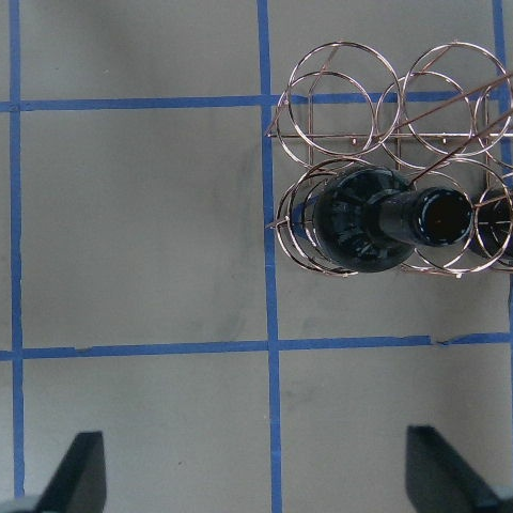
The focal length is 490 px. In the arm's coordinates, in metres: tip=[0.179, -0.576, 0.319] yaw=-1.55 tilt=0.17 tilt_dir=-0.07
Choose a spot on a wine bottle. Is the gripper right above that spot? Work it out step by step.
Wine bottle: at (368, 218)
Where the gripper would land: (224, 343)
Error right in the image ~ 0.079 m
Error up in the image ~ 0.089 m
Image right, in the arm's axes = (cos(yaw), sin(yaw)) = (cos(-1.55), sin(-1.55)) = (0.021, -1.000)
Image up, in the arm's axes = (-sin(yaw), cos(yaw)) = (1.000, 0.021)
Move = error right * image right + error up * image up = 0.079 * (0.021, -1.000) + 0.089 * (1.000, 0.021) = (0.091, -0.077) m
Target = tip + move = (0.179, -0.576) + (0.091, -0.077) = (0.270, -0.653) m
Length of the move = sqrt(0.091**2 + (-0.077)**2) = 0.119 m
Lined up (within 0.02 m)? 0.119 >= 0.02, so no
